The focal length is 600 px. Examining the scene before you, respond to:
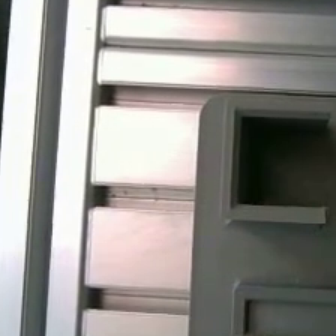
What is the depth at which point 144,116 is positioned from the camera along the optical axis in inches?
9.47

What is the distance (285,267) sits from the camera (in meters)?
0.218

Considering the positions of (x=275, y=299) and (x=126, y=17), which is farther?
(x=126, y=17)

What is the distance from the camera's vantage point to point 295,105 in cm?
22.2

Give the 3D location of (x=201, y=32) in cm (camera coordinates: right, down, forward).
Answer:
(1.4, -5.4, 24.0)

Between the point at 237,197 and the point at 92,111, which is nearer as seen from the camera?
the point at 237,197

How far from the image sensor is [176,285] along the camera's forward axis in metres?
0.233

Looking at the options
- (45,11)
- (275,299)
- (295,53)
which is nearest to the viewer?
(275,299)

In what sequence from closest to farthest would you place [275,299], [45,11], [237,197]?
[237,197] < [275,299] < [45,11]

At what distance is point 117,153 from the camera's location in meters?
0.242

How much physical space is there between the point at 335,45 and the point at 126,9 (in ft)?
0.276

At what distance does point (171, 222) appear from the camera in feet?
0.773

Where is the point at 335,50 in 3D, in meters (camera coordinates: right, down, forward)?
(0.065, -0.047, 0.228)

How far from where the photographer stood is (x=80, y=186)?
0.244 m

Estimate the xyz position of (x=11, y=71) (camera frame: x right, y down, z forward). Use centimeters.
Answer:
(-6.1, -3.8, 25.2)

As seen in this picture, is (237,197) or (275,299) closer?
(237,197)

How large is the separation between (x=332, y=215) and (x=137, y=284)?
0.080 m

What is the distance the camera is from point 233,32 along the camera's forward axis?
0.237m

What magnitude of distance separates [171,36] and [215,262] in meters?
0.091

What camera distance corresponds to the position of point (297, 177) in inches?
8.64

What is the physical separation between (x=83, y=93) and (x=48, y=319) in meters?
0.090

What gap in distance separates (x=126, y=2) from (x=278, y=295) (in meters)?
0.131

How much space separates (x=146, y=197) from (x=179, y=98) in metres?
0.041
